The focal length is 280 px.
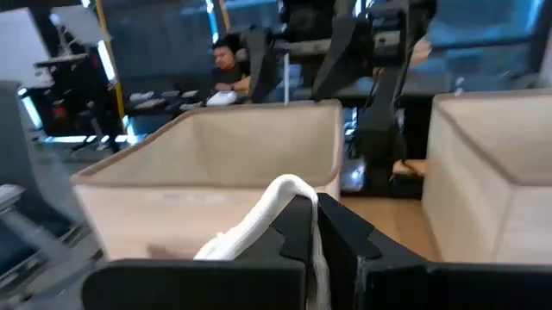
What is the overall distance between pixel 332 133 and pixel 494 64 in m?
3.075

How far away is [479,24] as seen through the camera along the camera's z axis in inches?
102.68

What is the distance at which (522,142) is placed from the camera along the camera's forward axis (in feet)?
1.461

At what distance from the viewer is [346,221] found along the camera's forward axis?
77mm

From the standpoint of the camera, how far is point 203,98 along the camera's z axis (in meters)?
2.094

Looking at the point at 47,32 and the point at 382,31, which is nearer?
the point at 382,31

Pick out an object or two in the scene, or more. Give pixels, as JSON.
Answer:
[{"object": "white garment", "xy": [258, 215]}]

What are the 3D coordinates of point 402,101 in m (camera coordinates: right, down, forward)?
(0.330, -0.151, 0.740)

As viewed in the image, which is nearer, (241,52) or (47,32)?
(241,52)

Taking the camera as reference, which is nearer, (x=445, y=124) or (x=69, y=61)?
(x=445, y=124)

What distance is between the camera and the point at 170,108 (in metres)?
2.053

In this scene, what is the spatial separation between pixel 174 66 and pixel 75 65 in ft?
4.615

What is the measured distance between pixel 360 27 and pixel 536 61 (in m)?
3.287

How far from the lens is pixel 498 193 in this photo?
0.228m

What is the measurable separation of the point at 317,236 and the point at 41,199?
1.421 metres

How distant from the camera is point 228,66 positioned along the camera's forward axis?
103.87 inches

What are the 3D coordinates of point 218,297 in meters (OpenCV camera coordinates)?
(-0.008, 0.018, 0.035)

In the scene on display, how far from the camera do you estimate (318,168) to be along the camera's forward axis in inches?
21.61
